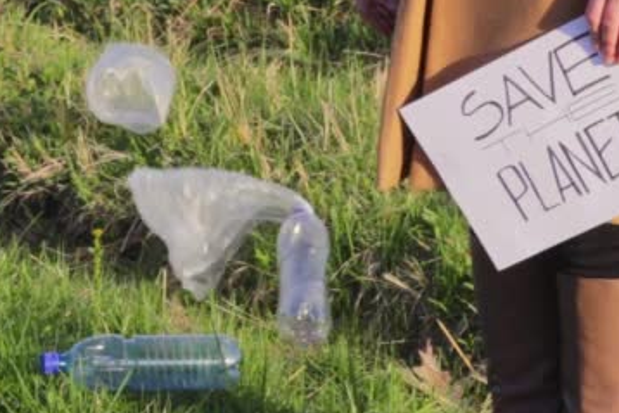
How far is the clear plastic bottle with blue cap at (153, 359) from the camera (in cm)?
328.5
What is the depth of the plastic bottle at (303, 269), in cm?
374.9
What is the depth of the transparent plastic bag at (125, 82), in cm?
451.6
